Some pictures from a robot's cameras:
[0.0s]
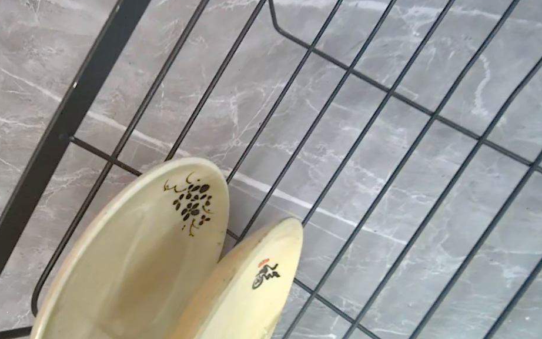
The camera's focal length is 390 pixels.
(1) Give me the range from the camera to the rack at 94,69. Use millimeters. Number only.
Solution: 140
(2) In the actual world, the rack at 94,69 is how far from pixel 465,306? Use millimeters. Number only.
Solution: 238
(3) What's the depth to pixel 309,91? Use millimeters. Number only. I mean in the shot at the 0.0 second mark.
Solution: 290
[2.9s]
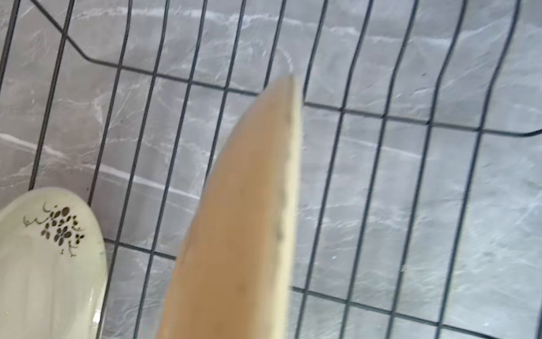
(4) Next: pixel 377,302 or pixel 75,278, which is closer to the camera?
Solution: pixel 75,278
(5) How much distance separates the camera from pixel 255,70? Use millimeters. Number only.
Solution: 310
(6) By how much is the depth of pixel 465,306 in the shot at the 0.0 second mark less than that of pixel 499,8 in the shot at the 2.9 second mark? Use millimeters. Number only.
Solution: 73
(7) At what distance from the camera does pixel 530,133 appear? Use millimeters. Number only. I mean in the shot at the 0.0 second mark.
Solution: 277
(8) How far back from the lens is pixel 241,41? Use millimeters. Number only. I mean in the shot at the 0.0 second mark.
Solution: 300
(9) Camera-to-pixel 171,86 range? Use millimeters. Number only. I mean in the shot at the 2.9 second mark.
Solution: 302
